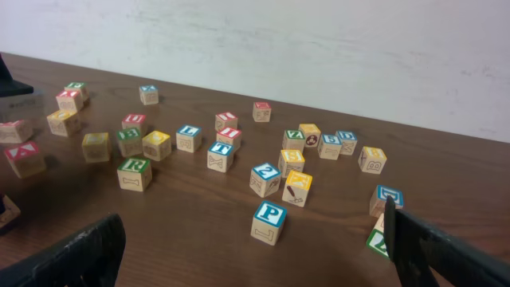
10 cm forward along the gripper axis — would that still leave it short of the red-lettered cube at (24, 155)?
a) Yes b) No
a
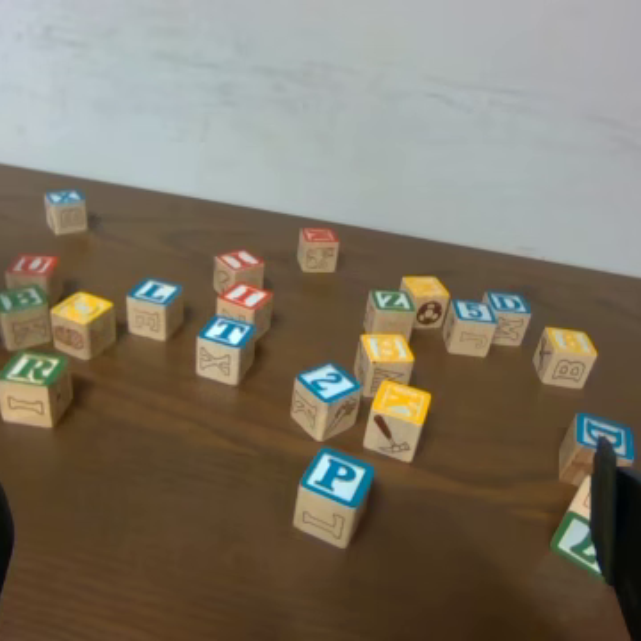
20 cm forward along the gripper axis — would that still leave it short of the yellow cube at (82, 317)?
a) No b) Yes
b
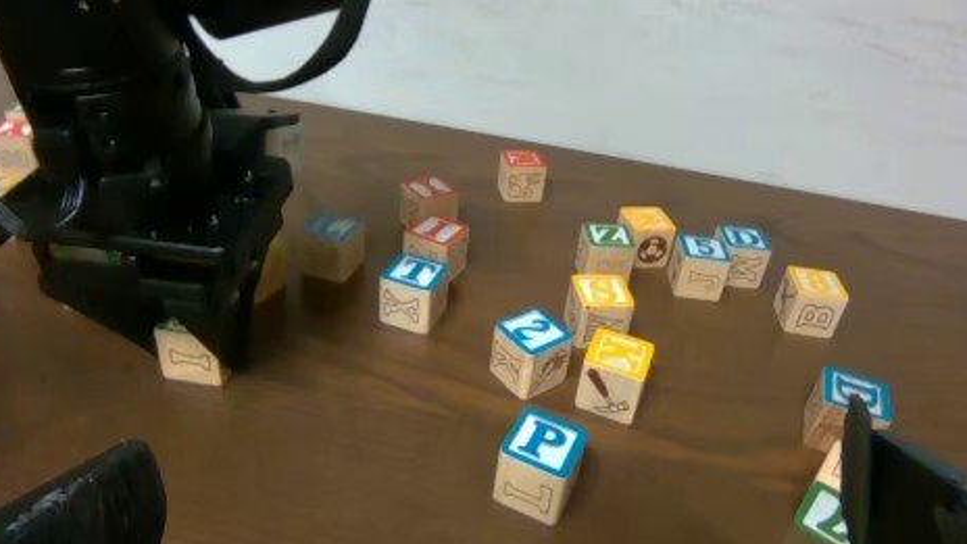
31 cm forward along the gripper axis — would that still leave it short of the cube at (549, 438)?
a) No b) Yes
a
